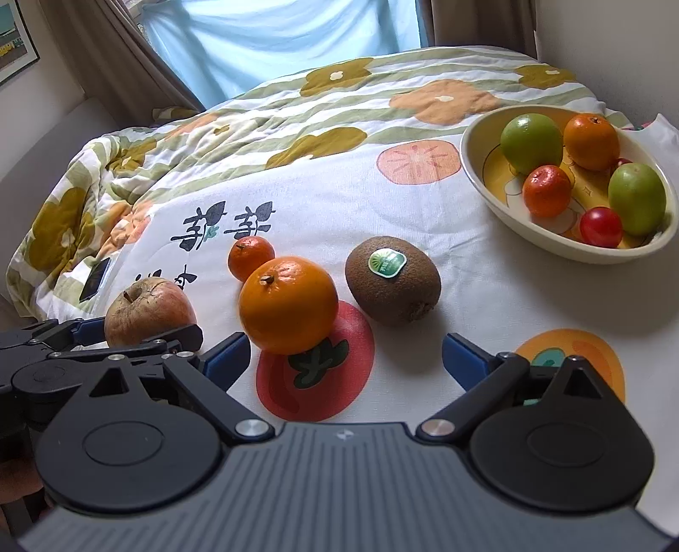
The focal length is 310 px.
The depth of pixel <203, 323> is 0.23 meters.
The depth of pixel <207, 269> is 0.27 meters.
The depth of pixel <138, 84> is 1.22 meters.
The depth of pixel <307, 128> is 0.81 meters.
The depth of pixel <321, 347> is 0.19 meters.
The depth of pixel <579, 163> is 0.22 meters.
